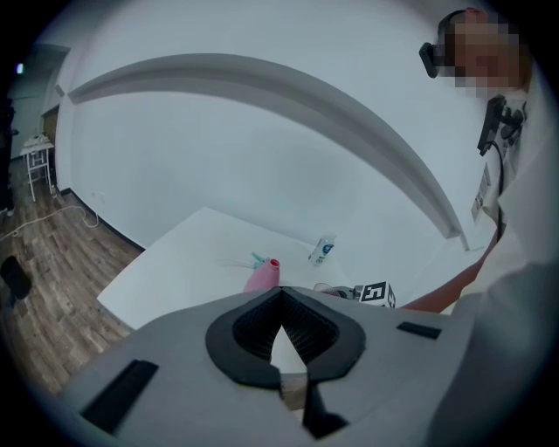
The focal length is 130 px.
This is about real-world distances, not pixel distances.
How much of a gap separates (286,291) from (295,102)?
2.448ft

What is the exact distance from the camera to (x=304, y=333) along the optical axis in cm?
7.2

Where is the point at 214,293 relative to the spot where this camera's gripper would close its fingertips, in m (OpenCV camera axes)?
(-0.184, 0.129, 0.190)

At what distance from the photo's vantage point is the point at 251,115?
516 millimetres

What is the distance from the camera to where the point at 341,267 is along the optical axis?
88.9 centimetres

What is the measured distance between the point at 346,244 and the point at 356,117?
72.3 cm

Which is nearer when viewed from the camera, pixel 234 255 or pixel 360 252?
pixel 234 255

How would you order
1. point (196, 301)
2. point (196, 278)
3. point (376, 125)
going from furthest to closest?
point (376, 125) > point (196, 278) > point (196, 301)

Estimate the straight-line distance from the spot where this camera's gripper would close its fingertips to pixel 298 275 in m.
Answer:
0.416

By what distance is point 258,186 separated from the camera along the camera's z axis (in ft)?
2.157

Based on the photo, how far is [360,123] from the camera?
1.676 feet

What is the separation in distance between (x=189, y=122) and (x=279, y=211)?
69.6 cm

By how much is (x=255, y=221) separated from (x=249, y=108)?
0.586m

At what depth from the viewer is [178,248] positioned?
361 mm

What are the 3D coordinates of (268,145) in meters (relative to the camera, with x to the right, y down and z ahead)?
(-0.064, -0.381, 0.576)

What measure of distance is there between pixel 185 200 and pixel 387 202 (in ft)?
4.047

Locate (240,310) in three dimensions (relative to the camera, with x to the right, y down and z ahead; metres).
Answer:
(-0.023, 0.049, 0.065)

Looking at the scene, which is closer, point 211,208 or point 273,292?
point 273,292

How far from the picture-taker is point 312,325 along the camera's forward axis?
2.57 inches

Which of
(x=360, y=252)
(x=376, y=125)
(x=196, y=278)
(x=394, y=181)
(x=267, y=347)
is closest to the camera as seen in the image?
(x=267, y=347)

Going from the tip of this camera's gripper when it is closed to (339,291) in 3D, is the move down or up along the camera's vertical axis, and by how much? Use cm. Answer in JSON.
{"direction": "down", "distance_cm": 13.2}

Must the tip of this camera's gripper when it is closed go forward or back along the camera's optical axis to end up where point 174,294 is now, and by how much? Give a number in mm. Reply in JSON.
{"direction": "forward", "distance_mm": 132}

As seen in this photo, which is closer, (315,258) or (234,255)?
(234,255)

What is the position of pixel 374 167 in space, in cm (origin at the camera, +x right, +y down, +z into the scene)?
(51.1, -31.7, 60.9)

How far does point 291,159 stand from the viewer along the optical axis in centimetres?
60.5

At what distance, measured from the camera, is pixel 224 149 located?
1.897 feet

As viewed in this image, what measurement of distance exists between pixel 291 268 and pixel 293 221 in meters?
0.298
